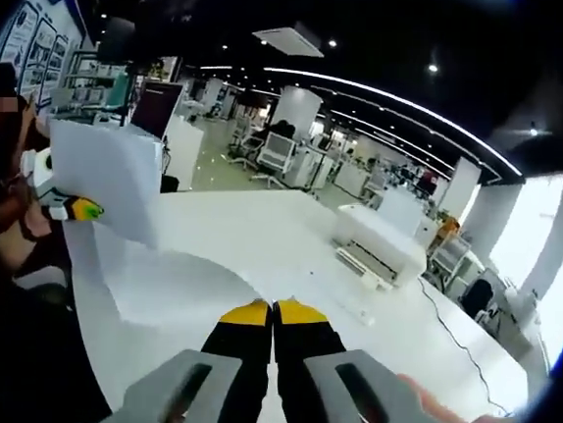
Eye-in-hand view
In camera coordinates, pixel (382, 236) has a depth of 69.2 centimetres.
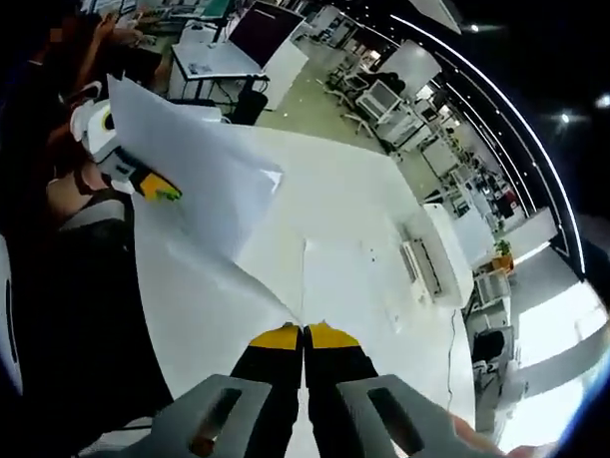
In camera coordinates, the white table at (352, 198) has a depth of 69.8 centimetres.
